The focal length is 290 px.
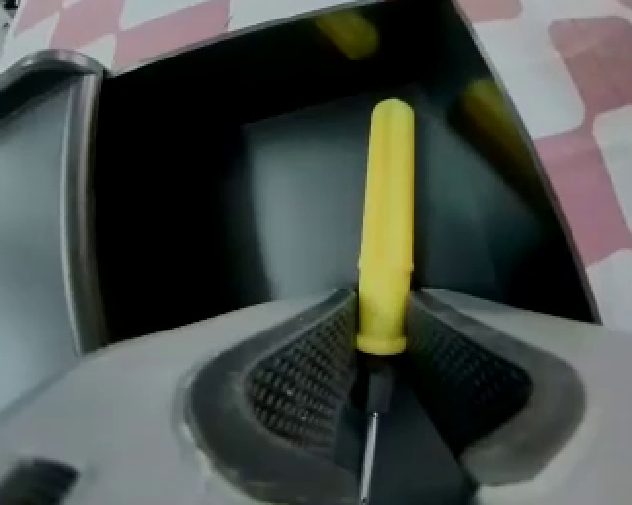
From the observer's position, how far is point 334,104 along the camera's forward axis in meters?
0.12

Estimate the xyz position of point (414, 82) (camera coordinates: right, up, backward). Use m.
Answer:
(0.044, 0.076, -0.114)

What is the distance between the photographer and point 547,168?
11.0 cm

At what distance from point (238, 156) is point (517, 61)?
0.16m

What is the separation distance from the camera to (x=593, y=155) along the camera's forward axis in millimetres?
104

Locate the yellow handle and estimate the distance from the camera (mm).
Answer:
(385, 170), 103 mm

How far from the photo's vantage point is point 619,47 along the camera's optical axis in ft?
0.30

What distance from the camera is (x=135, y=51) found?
6.25 inches

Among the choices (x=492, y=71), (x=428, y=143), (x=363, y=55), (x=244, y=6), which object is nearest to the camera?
(x=492, y=71)

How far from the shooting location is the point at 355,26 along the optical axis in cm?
7.9

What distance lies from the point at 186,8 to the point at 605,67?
279mm

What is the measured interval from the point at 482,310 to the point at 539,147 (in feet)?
0.31

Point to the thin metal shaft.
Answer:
(369, 455)

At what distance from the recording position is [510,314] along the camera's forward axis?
0.239 feet

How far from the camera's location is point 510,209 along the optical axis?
0.09 meters

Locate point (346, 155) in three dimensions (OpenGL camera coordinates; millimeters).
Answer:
(13, 42, -124)

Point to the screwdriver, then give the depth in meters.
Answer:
(385, 240), 0.106 meters

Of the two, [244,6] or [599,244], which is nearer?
[599,244]

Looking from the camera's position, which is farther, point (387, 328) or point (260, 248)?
point (260, 248)
